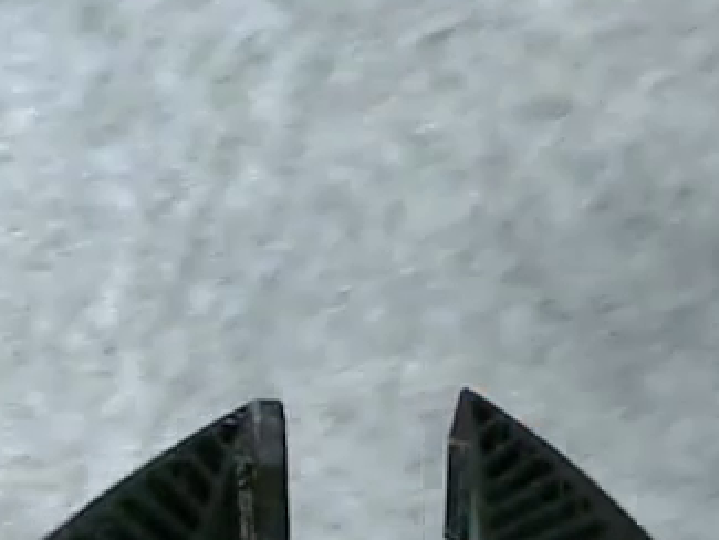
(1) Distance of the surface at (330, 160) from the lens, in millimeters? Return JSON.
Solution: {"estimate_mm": 178}
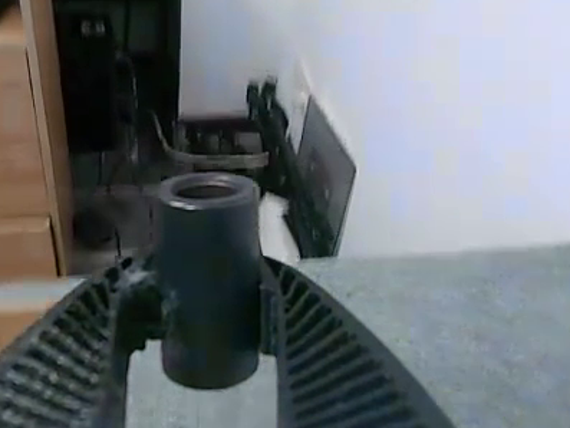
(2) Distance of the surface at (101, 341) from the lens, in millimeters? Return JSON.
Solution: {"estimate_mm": 99}
